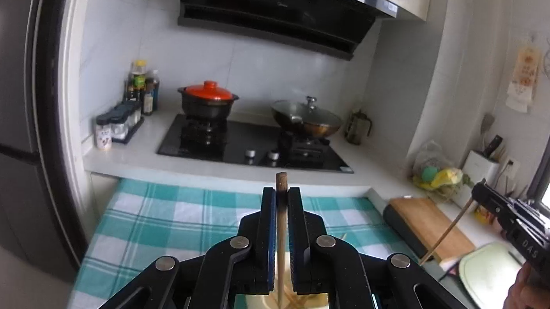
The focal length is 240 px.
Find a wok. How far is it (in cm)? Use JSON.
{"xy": [305, 120], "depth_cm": 91.8}
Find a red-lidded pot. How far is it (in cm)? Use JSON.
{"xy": [208, 102], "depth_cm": 85.3}
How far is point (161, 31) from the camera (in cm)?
100.3
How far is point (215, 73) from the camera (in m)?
1.151
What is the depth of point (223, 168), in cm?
76.3
